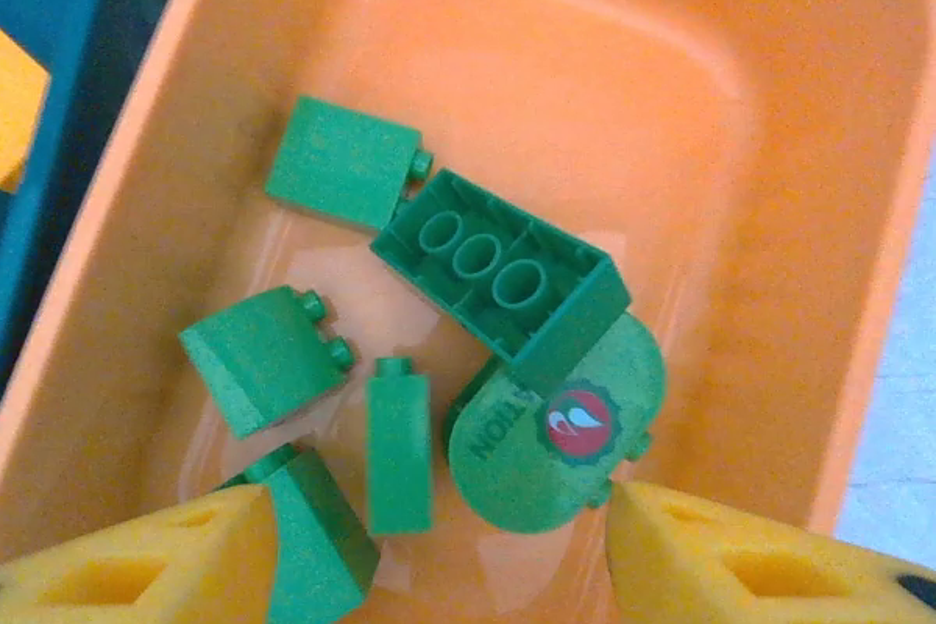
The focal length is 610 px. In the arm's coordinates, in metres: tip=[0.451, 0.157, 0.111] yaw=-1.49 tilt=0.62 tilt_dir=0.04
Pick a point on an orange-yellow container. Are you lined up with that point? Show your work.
Orange-yellow container: at (694, 88)
Going straight down, the gripper lands at: (432, 465)
Error right in the picture ~ 0.083 m
Error up in the picture ~ 0.111 m
Picture right, in the arm's axes = (cos(yaw), sin(yaw)) = (cos(-1.49), sin(-1.49)) = (0.081, -0.997)
Picture up, in the arm's axes = (-sin(yaw), cos(yaw)) = (0.997, 0.081)
Move = error right * picture right + error up * picture up = 0.083 * (0.081, -0.997) + 0.111 * (0.997, 0.081) = (0.117, -0.074) m
Target = tip + move = (0.451, 0.157) + (0.117, -0.074) = (0.568, 0.083) m
Distance to move = sqrt(0.117**2 + (-0.074)**2) = 0.138 m
Lined up (within 0.02 m)? 0.138 >= 0.02, so no
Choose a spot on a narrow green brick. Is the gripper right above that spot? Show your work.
Narrow green brick: at (400, 475)
Going straight down, the gripper lands at: (432, 465)
Error right in the picture ~ -0.008 m
Error up in the picture ~ -0.001 m
Picture right, in the arm's axes = (cos(yaw), sin(yaw)) = (cos(-1.49), sin(-1.49)) = (0.081, -0.997)
Picture up, in the arm's axes = (-sin(yaw), cos(yaw)) = (0.997, 0.081)
Move = error right * picture right + error up * picture up = -0.008 * (0.081, -0.997) + (-0.001) * (0.997, 0.081) = (-0.002, 0.008) m
Target = tip + move = (0.451, 0.157) + (-0.002, 0.008) = (0.449, 0.165) m
Distance to move = sqrt((-0.002)**2 + 0.008**2) = 0.008 m
Lined up (within 0.02 m)? 0.008 < 0.02, so yes
